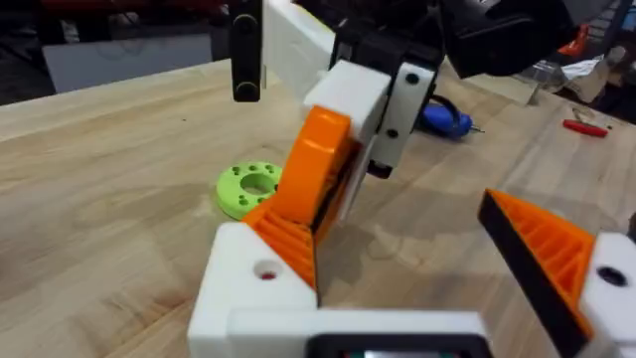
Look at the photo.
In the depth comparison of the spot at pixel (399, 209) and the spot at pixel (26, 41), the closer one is the spot at pixel (399, 209).
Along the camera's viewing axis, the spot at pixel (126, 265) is 32.4 cm out.
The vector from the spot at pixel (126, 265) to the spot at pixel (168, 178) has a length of 12.5 cm.
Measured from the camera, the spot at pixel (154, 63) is 149.9 cm away.
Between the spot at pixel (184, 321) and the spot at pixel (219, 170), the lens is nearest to the spot at pixel (184, 321).
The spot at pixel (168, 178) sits 42.2 cm from the camera.
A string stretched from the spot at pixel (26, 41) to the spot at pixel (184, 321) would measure 297.0 cm.
